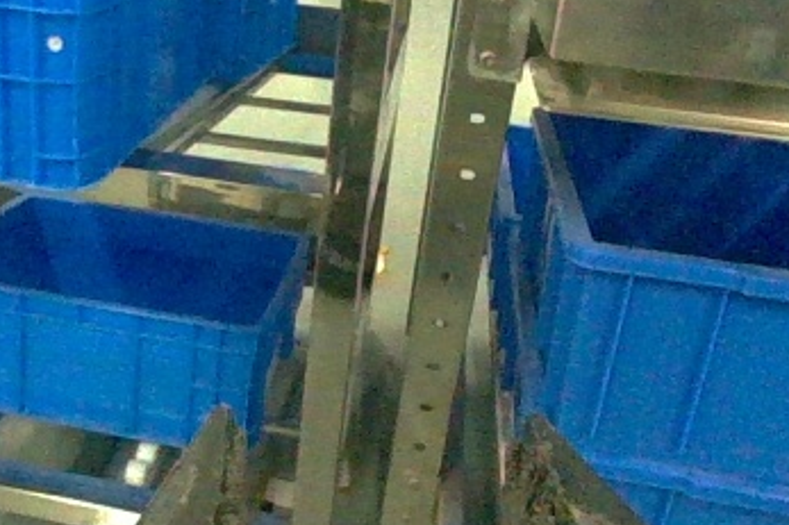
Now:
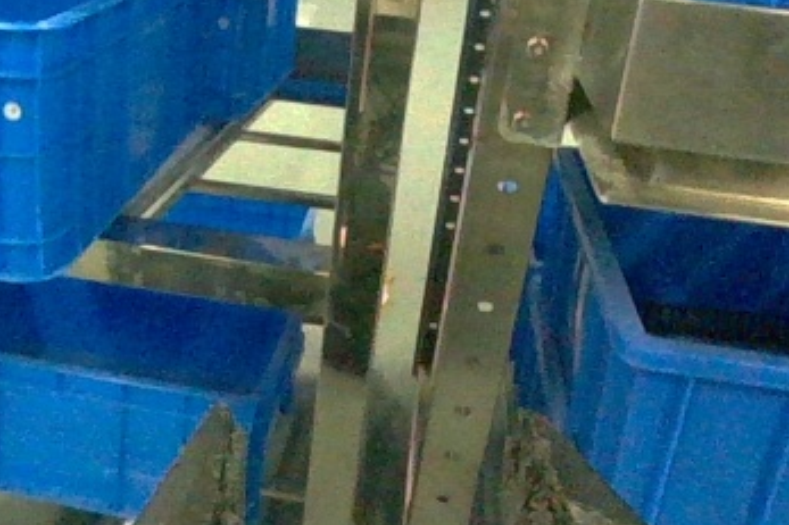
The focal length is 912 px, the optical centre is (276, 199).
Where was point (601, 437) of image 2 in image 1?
[557, 336]
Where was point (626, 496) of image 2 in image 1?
[577, 384]
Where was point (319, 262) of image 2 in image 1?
[314, 187]
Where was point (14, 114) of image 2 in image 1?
[56, 46]
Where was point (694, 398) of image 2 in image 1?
[634, 294]
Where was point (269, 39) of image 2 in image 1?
[272, 11]
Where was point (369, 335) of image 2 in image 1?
[358, 252]
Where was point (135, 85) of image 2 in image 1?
[155, 34]
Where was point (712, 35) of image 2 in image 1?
out of view
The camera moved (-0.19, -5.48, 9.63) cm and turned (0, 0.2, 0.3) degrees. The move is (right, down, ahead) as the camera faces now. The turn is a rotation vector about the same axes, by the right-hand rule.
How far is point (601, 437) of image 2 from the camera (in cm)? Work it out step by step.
Same point in image 1: (557, 336)
Lens distortion: small
With the camera's turn undone = (557, 336) rotated by (0, -0.2, -0.3) degrees = (554, 334)
Disparity in y = 334 − 437 = -103 px
Pixels from centre = 334 − 199 = 135 px
Depth = (focal length × move down − pixels from centre × move ahead) / disparity = (912 × (-5.48) − 135 × 9.63) / (-103) = (-4997.76 − 1300.05) / (-103) = -6297.81 / (-103) = 61.1 cm
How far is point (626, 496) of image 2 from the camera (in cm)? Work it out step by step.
Same point in image 1: (577, 384)
Lens distortion: small
With the camera's turn undone = (577, 384) rotated by (0, -0.2, -0.3) degrees = (574, 382)
Disparity in y = 382 − 496 = -114 px
Pixels from centre = 382 − 199 = 183 px
Depth = (focal length × move down − pixels from centre × move ahead) / disparity = (912 × (-5.48) − 183 × 9.63) / (-114) = (-4997.76 − 1762.29) / (-114) = -6760.05 / (-114) = 59.3 cm
